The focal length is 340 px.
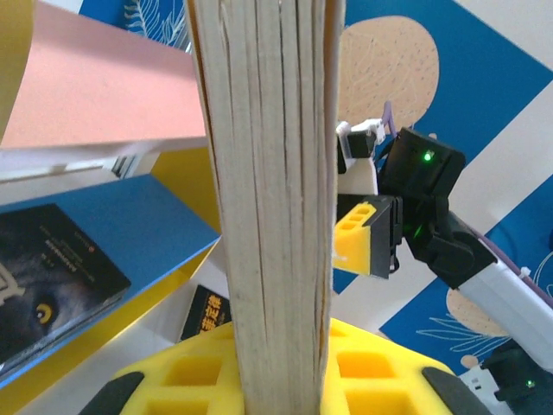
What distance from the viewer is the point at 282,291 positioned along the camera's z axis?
0.06 meters

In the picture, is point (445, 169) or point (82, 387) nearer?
point (445, 169)

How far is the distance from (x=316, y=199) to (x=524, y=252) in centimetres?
80.8

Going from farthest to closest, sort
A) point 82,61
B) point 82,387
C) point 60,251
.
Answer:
1. point 82,387
2. point 60,251
3. point 82,61

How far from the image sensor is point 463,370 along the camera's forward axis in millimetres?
769

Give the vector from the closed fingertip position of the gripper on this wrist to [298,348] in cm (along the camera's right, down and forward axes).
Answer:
(0.2, -1.1, -3.6)

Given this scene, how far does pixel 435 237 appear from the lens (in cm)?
34.8

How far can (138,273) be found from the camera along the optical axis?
474 mm

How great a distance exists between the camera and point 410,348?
2.624 feet

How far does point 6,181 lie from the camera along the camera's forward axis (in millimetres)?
631

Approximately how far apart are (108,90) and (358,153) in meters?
0.20

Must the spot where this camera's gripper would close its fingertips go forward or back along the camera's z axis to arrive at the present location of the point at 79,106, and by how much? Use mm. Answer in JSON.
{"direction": "forward", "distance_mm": 107}

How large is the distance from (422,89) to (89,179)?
29.60 inches

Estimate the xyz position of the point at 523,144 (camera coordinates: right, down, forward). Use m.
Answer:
(0.468, -0.118, 0.640)

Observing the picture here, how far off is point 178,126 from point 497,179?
650mm

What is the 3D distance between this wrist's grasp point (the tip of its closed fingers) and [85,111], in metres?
0.18

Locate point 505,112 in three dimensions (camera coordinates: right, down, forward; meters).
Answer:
(0.432, -0.178, 0.637)

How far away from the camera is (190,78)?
0.41 metres

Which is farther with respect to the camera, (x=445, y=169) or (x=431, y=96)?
(x=431, y=96)

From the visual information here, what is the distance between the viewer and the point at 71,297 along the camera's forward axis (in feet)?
1.15

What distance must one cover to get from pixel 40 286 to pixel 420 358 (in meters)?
0.38

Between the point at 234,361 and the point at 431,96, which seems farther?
the point at 431,96

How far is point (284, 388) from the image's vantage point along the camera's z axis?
60 millimetres

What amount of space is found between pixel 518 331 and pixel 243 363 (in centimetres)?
45.6

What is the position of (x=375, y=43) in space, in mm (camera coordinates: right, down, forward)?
(198, -329, 680)

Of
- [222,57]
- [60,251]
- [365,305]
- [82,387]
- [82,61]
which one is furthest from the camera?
[365,305]

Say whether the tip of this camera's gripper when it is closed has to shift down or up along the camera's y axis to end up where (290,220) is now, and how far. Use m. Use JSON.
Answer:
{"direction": "up", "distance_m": 0.033}
